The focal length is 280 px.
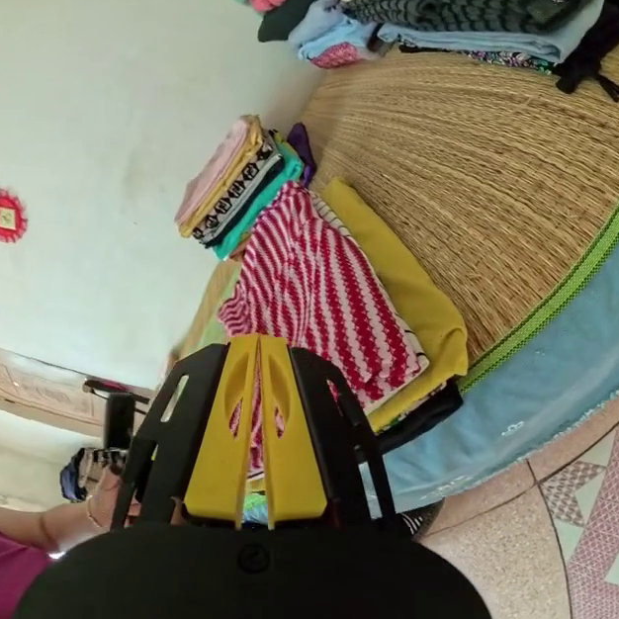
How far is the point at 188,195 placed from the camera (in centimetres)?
78.8

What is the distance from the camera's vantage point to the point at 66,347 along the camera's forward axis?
4.374ft

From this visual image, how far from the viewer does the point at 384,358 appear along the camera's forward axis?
22.3 centimetres

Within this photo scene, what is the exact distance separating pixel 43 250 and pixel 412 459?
1.679m

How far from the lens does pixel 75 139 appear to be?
2.559 feet

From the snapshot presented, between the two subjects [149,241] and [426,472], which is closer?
[426,472]

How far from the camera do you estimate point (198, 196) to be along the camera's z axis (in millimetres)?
712

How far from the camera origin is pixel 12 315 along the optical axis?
3.474 feet

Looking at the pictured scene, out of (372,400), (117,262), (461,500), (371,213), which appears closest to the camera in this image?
(372,400)

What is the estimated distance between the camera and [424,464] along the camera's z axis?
285mm

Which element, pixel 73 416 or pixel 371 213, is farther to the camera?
pixel 73 416

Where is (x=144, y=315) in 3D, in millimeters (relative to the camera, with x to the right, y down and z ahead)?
(-935, 17, 1405)

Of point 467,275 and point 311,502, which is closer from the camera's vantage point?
point 311,502

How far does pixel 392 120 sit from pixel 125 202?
1127 mm

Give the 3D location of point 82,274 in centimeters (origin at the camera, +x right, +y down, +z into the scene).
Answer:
(-115.9, -22.3, 113.0)

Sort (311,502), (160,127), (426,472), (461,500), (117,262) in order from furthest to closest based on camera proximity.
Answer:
1. (117,262)
2. (160,127)
3. (461,500)
4. (426,472)
5. (311,502)

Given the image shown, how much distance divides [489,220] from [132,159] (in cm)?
125.7

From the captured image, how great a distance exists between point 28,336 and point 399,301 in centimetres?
208.2

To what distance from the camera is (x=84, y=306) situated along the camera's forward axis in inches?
48.55

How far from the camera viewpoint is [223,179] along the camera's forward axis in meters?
0.664

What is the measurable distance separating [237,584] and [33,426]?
126.52 inches

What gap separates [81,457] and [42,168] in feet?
8.823

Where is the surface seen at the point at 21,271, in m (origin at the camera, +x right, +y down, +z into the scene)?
(-1.516, -0.273, 0.964)
